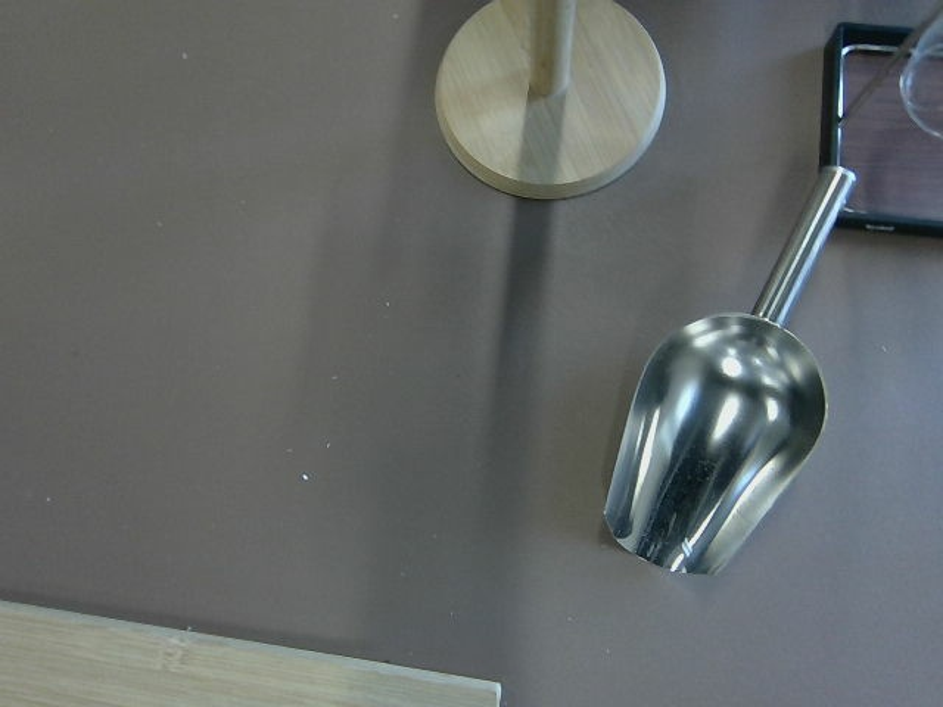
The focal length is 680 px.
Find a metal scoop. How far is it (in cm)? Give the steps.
Pixel: (725, 423)
Edges: (688, 324), (823, 420)
Apparent span = √((823 - 688)² + (420 - 324)²) = 166 px
Real span ≈ 8.5 cm
Depth = focal length × real span / apparent span = 680 × 8.5 / 166 = 34.8 cm
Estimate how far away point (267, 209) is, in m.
0.457
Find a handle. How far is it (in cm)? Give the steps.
Pixel: (827, 199)
Edges: (768, 319), (842, 169)
Apparent span = √((842 - 768)² + (319 - 169)²) = 167 px
Real span ≈ 9.0 cm
Depth = focal length × real span / apparent span = 680 × 9.0 / 167 = 36.6 cm
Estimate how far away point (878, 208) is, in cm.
41.6
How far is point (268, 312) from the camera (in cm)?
44.2
